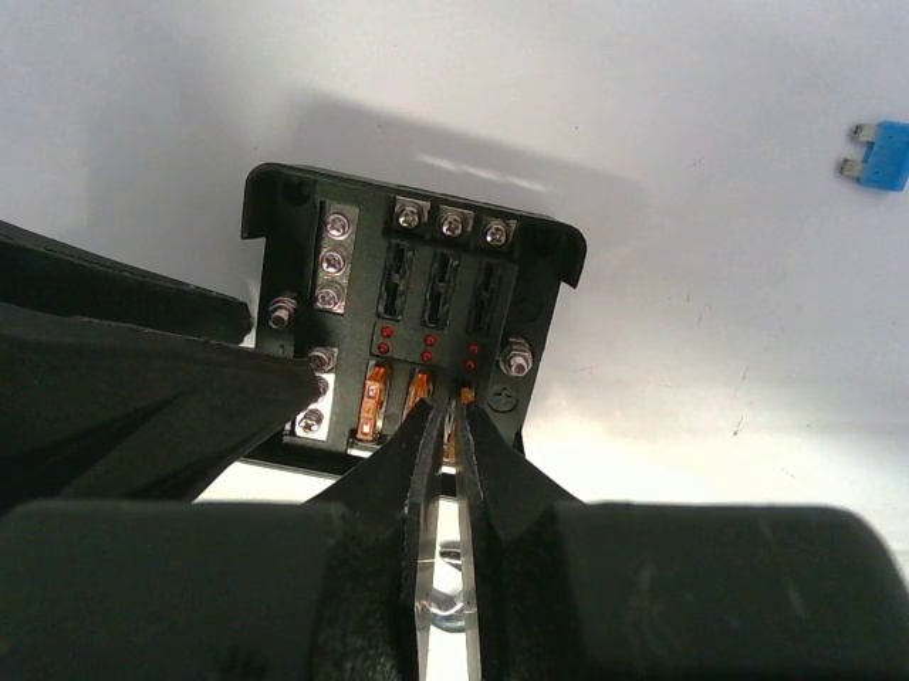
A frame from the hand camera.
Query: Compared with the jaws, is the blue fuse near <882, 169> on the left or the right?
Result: Right.
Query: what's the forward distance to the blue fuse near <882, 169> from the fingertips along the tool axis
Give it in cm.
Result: 6 cm.
